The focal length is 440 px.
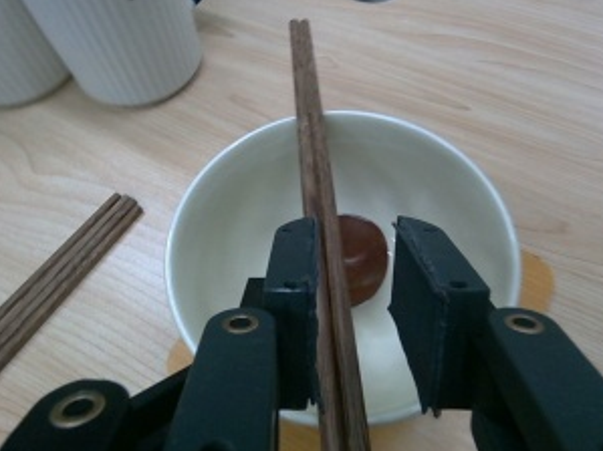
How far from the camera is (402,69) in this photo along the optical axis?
0.29 meters

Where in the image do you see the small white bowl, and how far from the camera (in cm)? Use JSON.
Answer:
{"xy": [224, 208], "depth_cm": 18.1}

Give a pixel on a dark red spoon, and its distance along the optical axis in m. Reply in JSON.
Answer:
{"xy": [366, 256], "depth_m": 0.190}

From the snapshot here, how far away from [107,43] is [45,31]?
4.0 centimetres

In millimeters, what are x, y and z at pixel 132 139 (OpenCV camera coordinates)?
(-106, -54, 277)

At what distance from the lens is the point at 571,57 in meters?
0.29

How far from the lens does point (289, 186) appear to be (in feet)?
0.65

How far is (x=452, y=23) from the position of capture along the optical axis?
0.31 meters

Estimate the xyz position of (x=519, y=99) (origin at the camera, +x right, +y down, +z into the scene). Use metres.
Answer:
(0.138, -0.080, 0.271)

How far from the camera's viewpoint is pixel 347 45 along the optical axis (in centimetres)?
30.9

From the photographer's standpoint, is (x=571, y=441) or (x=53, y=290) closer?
(x=571, y=441)

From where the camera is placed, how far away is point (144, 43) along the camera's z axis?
0.25 m

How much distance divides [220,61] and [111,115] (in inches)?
3.26

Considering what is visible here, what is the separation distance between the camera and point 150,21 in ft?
0.81

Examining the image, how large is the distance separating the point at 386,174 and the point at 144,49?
16.4 centimetres

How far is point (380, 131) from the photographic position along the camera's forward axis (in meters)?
0.18

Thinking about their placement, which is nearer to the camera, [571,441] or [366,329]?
[571,441]

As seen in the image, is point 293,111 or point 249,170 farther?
point 293,111

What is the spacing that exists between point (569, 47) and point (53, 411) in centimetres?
35.2
